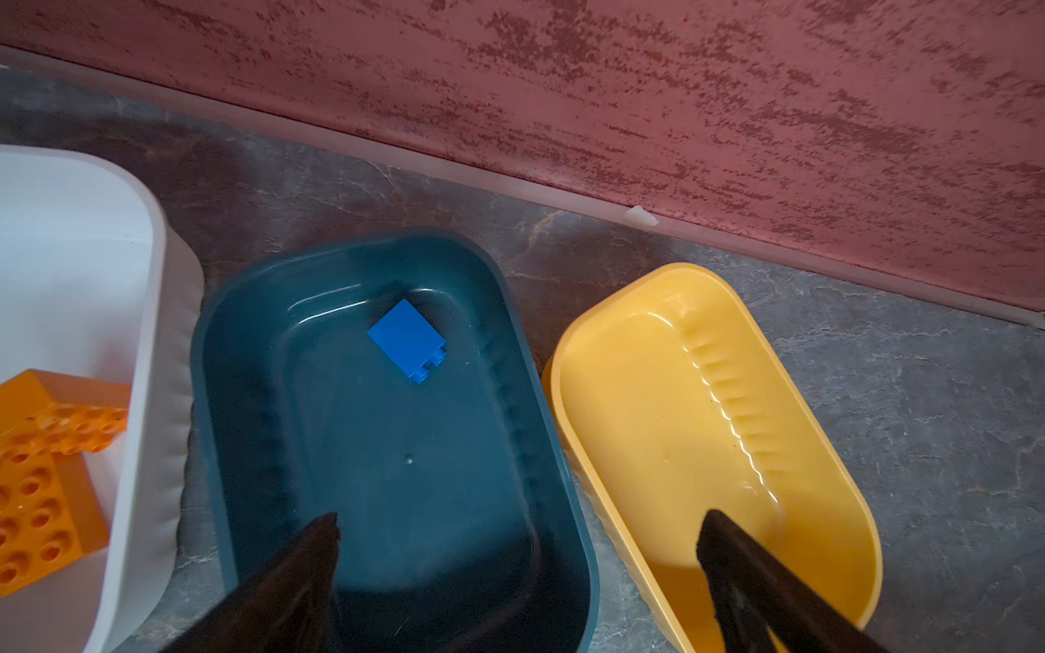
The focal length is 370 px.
Suppose you stand behind the camera facing the same way. Which shoulder, right or left, is the white tub located at 153,316 farther from?
[A] left
[B] right
[B]
To tow the white tub located at 153,316 toward the nearer side edge of the picture, do you pull it left?
[A] yes
[B] no
[A]
